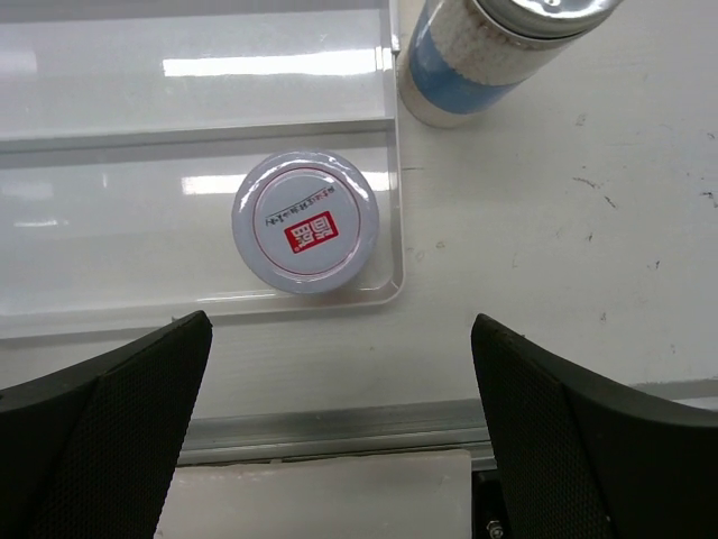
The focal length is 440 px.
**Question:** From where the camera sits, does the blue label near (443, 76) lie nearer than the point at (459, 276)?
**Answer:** Yes.

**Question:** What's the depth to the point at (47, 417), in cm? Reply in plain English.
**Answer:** The camera sees the point at (47, 417) at a depth of 7.2 cm.

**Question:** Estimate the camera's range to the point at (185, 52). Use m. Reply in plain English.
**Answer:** From the lens, the point at (185, 52) is about 0.258 m away.

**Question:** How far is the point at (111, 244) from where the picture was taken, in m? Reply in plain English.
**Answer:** The point at (111, 244) has a depth from the camera of 0.272 m.

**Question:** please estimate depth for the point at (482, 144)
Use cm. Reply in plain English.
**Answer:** The point at (482, 144) is at a depth of 27.9 cm.

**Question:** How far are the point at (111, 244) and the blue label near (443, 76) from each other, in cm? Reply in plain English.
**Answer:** The actual distance between the point at (111, 244) and the blue label near (443, 76) is close to 21.8 cm.

